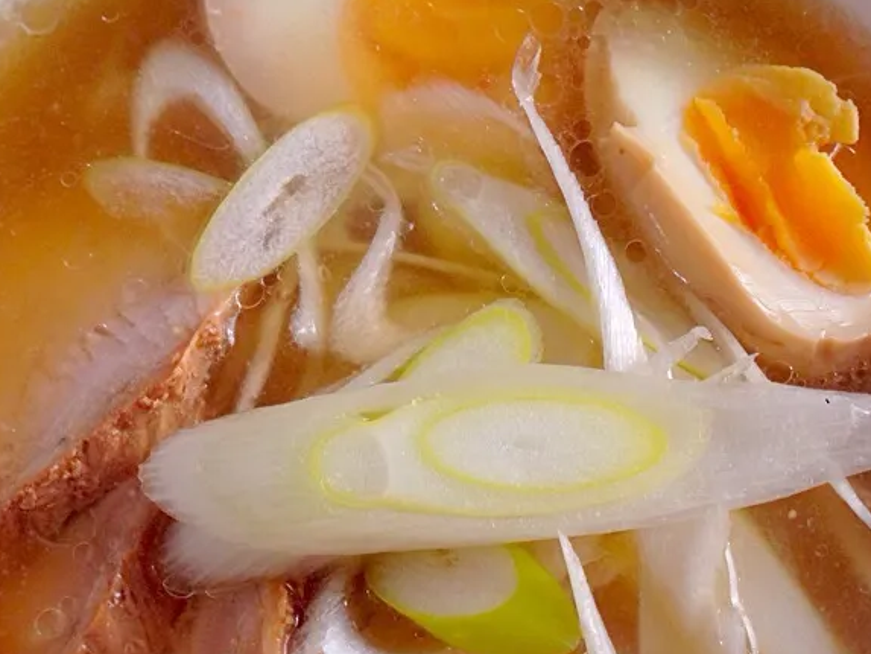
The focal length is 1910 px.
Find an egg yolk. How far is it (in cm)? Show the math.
Position in the image: (789, 171)
Opposite edges: (730, 75), (862, 291)
Apparent size = sqrt((862 - 730)**2 + (291 - 75)**2) = 253 px
True size ~ 3.1 cm
Distance from the camera = focal length * true size / apparent size = 1910 * 3.1 / 253 = 23.4 cm
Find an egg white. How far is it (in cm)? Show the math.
Position in the image: (707, 238)
Opposite edges: (592, 46), (865, 356)
Apparent size = sqrt((865 - 592)**2 + (356 - 46)**2) = 413 px
True size ~ 5.0 cm
Distance from the camera = focal length * true size / apparent size = 1910 * 5.0 / 413 = 23.1 cm
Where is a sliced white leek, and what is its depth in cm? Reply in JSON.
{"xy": [525, 457], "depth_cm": 21.3}
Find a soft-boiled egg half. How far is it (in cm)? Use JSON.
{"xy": [762, 195], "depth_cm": 23.2}
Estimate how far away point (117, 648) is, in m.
0.221
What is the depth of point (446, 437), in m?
0.212
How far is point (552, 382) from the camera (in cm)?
21.4
